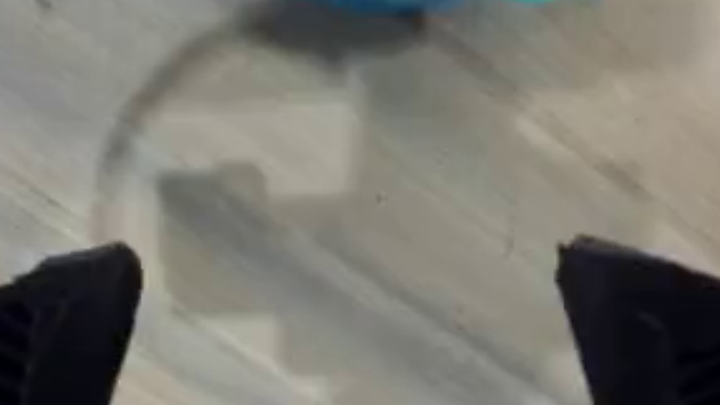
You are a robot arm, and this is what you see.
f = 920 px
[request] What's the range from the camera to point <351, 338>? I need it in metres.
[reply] 0.378 metres
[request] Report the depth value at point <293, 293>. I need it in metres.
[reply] 0.372 metres
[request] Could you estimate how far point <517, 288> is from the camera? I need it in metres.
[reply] 0.377 metres
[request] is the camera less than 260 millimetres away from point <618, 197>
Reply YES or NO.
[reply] NO
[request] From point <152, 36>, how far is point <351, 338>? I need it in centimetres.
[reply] 14.4 centimetres
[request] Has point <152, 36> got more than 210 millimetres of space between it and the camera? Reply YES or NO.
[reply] YES
